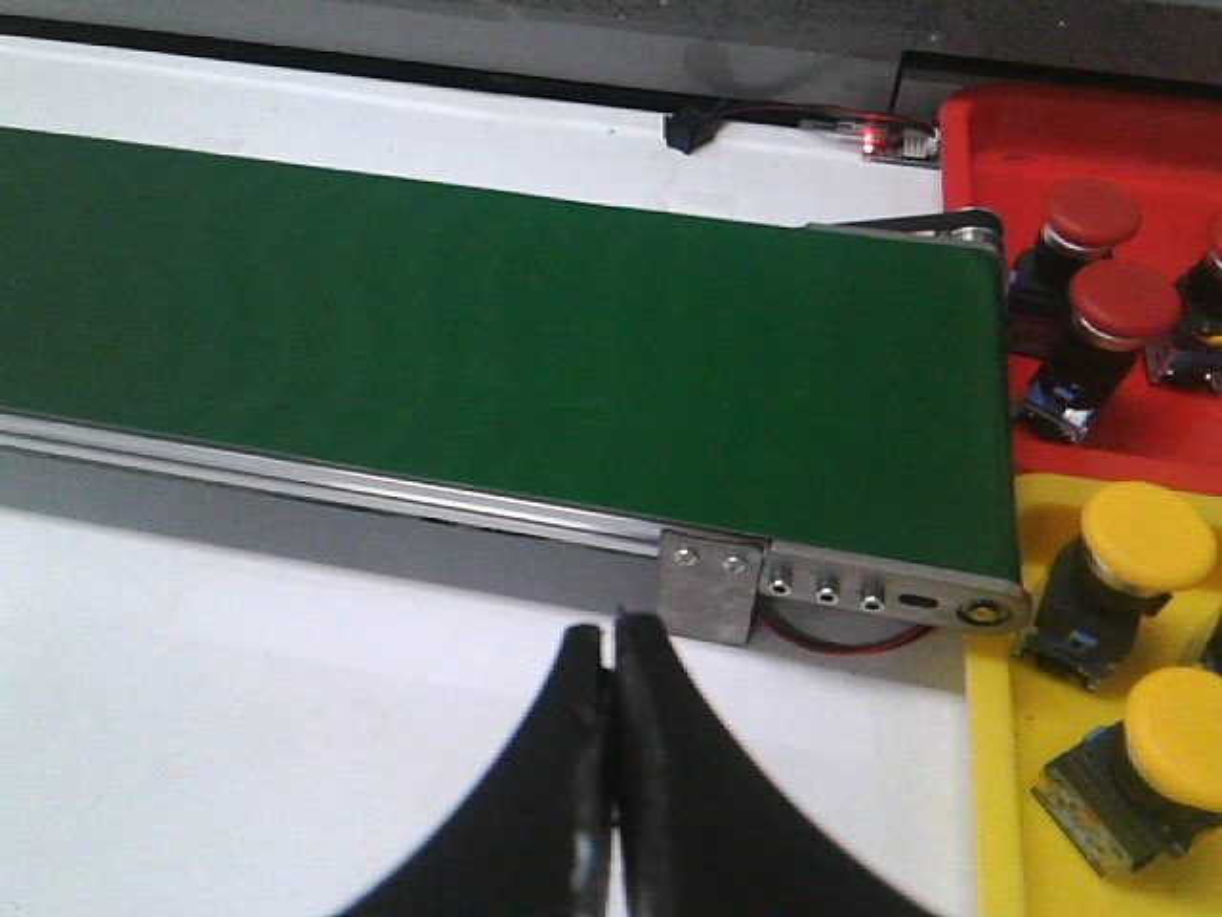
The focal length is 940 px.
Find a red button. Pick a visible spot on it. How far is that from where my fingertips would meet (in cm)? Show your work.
Where the fingertips would meet: at (629, 694), depth ~ 11.7 cm
Red button: at (1093, 211), depth ~ 37.7 cm
Ahead = object depth - fingertip depth = 37.7 - 11.7 = 26.0 cm
Right of the fingertips ~ 19.1 cm
Down from the fingertips ~ -12.1 cm
Total distance = sqrt(ahead**2 + right**2 + down**2) = sqrt(26.0**2 + 19.1**2 + (-12.1)**2) = 34.5 cm
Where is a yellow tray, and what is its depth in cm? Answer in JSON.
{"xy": [1033, 715], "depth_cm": 33.0}
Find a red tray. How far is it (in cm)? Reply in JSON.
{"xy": [1016, 138], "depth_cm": 51.2}
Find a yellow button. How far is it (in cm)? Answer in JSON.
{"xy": [1142, 530], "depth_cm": 28.5}
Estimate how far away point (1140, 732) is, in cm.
25.1
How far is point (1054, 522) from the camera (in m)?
0.35
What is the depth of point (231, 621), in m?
0.36
